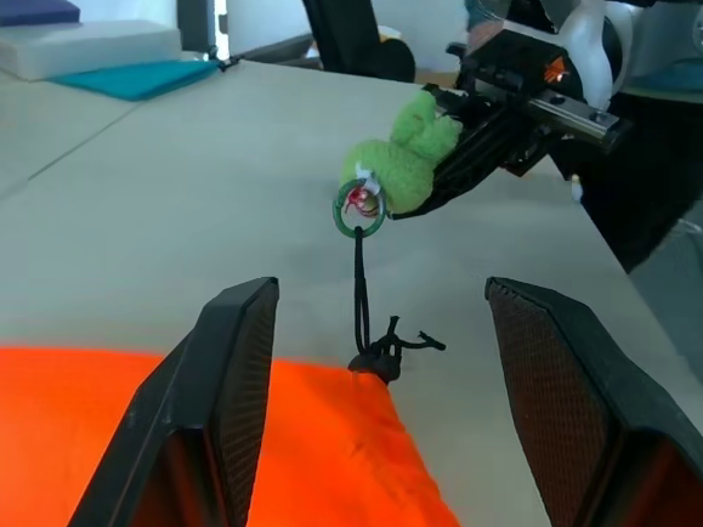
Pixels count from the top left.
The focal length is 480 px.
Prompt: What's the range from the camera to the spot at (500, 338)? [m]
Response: 0.101 meters from the camera.

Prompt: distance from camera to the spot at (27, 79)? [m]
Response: Depth: 0.472 meters.

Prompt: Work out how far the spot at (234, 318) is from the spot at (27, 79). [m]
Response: About 0.540 meters, straight-line.

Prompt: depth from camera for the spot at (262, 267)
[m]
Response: I'd estimate 0.252 meters.

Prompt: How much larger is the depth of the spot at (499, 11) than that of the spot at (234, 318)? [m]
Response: That's about 0.141 meters.

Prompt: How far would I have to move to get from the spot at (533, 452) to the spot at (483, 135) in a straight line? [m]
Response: That's roughly 0.171 meters.

